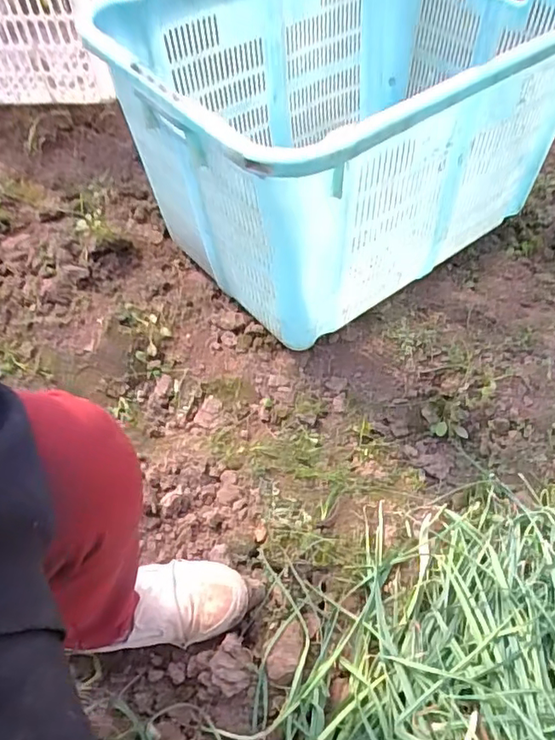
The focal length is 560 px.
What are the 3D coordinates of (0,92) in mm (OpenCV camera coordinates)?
(-544, -542, 1241)

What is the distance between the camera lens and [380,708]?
0.549 meters

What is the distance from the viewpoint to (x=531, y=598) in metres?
0.599

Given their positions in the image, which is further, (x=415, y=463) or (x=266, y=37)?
(x=266, y=37)

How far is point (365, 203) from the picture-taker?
75.8 centimetres

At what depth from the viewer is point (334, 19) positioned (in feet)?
3.488

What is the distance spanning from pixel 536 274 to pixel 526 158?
0.219 metres

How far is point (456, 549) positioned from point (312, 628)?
0.706 ft

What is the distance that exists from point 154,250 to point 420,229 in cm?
49.4

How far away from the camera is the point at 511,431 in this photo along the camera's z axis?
863 millimetres

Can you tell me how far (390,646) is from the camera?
0.610m

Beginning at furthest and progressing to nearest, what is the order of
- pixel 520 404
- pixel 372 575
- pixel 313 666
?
1. pixel 520 404
2. pixel 372 575
3. pixel 313 666

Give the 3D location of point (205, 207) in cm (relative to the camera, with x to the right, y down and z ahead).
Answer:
(-9.6, -22.0, 81.9)

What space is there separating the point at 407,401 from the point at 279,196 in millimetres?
397

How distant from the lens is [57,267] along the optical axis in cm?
106.0

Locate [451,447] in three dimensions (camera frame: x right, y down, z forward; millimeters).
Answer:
(285, 128, 876)

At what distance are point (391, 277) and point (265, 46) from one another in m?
0.431

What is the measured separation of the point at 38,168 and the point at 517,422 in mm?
1098

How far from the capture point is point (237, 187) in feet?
2.240

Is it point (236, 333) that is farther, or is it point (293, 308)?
point (236, 333)

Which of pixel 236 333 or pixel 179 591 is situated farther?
pixel 236 333

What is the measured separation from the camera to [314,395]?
2.991 feet

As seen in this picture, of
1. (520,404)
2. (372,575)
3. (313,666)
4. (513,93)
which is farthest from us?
(520,404)
